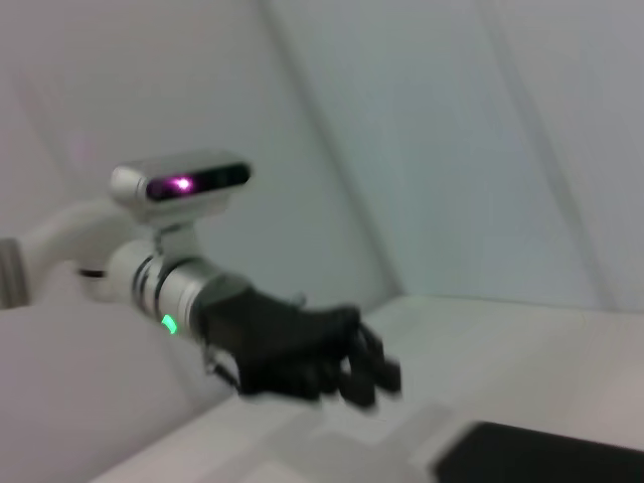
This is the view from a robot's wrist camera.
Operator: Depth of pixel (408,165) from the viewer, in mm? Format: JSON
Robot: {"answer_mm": 871}
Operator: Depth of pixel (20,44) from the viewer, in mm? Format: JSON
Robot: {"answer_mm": 797}
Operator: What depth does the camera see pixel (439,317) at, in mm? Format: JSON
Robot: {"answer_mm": 864}
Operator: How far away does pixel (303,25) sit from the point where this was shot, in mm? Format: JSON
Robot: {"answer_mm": 927}
